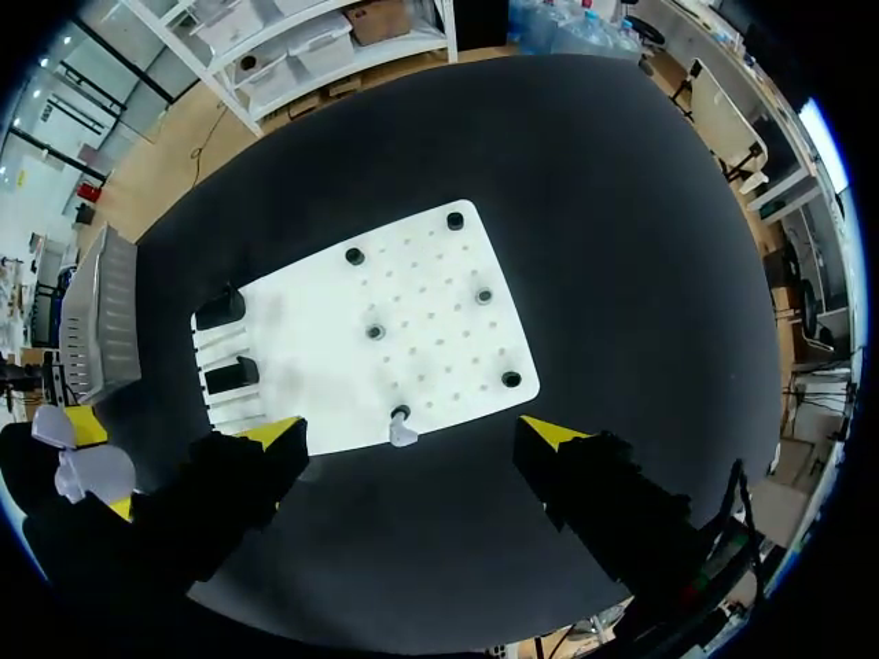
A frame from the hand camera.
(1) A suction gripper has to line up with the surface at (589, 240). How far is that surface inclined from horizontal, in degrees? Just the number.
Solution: 0
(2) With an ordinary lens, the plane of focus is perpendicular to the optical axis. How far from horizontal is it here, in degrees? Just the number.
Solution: 6
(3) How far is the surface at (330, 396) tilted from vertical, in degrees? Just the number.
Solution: 90
